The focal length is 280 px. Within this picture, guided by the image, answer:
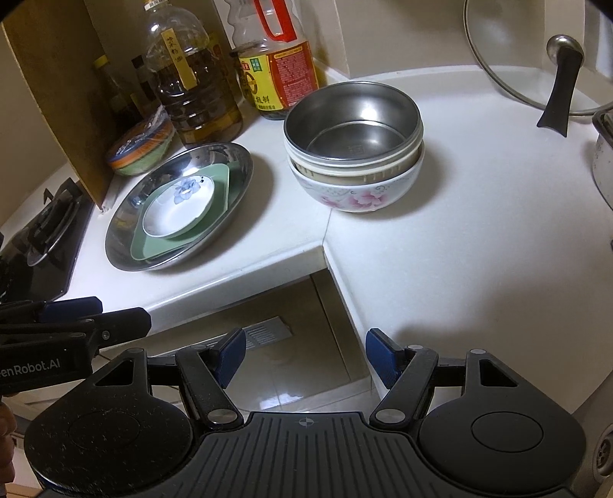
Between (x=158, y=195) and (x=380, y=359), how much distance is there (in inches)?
13.45

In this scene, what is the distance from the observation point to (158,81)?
1.064 ft

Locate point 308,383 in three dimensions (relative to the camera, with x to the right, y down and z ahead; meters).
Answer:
(0.010, 0.299, 0.685)

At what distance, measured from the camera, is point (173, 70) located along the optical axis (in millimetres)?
308

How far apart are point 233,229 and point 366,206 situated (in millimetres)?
147

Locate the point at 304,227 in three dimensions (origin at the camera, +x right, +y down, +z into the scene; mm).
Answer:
(0, -37, 277)

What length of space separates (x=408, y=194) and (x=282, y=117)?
0.859 feet

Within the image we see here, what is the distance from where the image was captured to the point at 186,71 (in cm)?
30.4

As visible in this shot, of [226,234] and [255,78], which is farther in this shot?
[255,78]

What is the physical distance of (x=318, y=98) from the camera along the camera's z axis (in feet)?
0.77

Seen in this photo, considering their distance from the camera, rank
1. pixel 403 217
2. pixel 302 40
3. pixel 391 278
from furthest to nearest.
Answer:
pixel 302 40 → pixel 403 217 → pixel 391 278

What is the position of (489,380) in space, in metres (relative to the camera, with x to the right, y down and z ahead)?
(0.059, 0.036, 0.072)

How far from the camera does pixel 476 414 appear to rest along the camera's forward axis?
0.171 ft

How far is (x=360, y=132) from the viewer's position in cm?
25.6

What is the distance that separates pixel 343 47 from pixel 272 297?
35.1 cm

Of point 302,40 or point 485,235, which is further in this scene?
point 302,40

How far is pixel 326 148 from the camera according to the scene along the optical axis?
0.837ft

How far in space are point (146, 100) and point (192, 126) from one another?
260mm

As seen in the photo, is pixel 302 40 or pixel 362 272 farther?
pixel 302 40

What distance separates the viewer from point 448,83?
1.155ft

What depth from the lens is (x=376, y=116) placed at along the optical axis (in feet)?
0.80

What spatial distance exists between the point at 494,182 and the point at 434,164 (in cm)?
7.3

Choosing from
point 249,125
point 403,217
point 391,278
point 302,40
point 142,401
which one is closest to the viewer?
point 142,401
